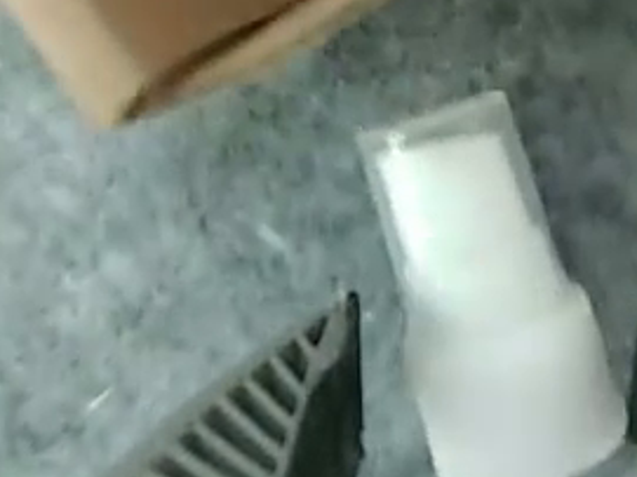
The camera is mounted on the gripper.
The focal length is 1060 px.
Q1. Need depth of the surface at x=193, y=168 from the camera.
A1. 0.128 meters

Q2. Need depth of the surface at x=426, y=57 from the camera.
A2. 0.121 meters

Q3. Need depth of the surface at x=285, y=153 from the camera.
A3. 0.126 meters

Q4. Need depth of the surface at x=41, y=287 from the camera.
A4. 0.134 meters

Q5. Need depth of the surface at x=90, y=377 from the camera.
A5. 0.136 meters

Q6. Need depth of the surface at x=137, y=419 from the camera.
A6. 0.136 meters

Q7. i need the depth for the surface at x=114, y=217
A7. 0.130 meters

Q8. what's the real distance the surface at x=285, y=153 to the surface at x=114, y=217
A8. 0.022 meters

